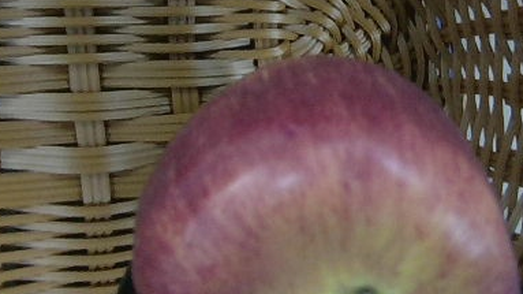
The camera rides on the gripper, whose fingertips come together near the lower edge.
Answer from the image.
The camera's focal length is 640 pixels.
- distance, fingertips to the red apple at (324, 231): 6.4 centimetres
